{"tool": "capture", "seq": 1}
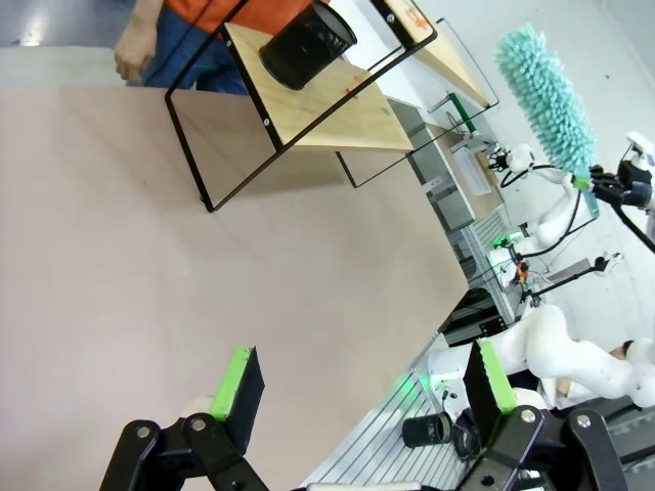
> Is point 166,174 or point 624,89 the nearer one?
Pretty sure it's point 166,174.
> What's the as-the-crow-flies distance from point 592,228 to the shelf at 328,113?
About 388.5 centimeters, straight-line.
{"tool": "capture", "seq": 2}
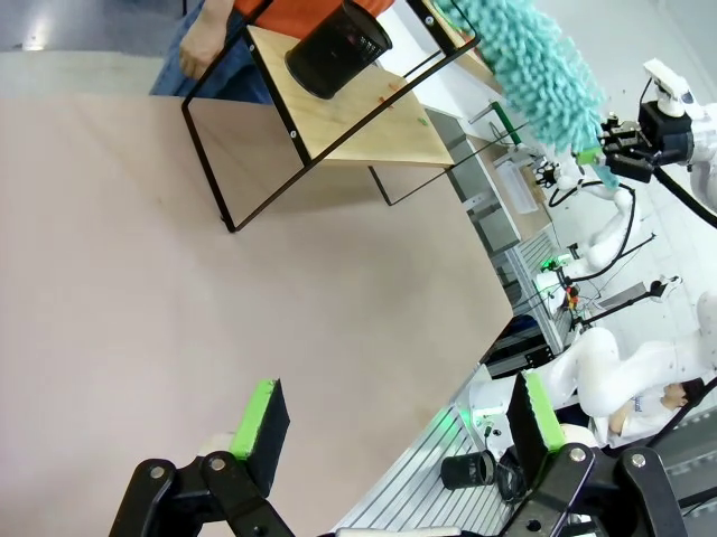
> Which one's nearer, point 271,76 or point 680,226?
Point 271,76, it seems.
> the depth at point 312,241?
Depth: 59.4 centimeters.
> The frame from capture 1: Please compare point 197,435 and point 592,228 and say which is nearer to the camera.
Closer: point 197,435
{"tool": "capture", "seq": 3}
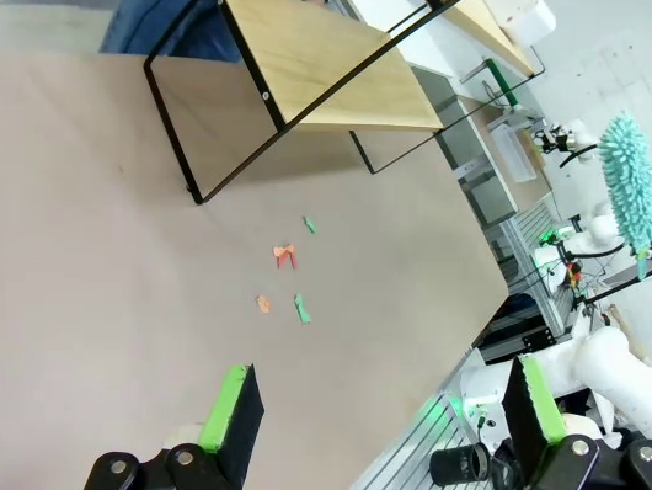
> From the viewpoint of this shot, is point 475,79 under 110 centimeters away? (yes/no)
no
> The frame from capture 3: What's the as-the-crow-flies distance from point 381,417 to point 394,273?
Best guess: 24.9 centimeters.
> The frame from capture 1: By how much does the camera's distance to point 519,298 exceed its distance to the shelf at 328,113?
Estimated 187.9 centimeters.
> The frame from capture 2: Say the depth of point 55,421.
Its depth is about 25.8 centimeters.
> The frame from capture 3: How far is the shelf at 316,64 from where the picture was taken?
48.0 centimeters, roughly.
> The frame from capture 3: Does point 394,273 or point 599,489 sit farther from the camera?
Point 394,273 is more distant.
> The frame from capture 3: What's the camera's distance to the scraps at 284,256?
56.0 centimeters, roughly.
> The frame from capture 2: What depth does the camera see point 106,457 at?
Roughly 28.0 centimeters.
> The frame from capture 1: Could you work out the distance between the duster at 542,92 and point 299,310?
The distance is about 52.1 centimeters.
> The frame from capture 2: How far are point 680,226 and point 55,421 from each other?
I'd say 431.6 centimeters.
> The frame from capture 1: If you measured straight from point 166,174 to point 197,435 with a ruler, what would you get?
roughly 42.8 centimeters
